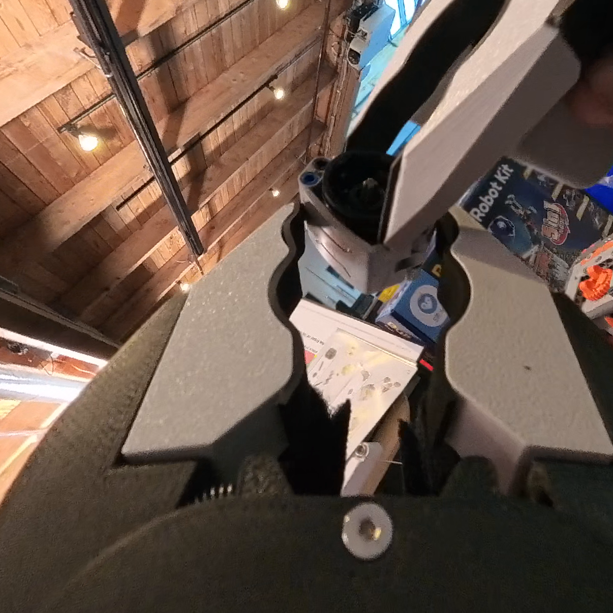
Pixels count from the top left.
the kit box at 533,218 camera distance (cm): 47
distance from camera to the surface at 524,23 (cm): 8
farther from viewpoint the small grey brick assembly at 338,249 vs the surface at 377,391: surface at 377,391
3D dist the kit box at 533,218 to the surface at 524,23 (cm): 46
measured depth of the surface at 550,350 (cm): 7
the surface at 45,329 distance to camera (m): 3.48
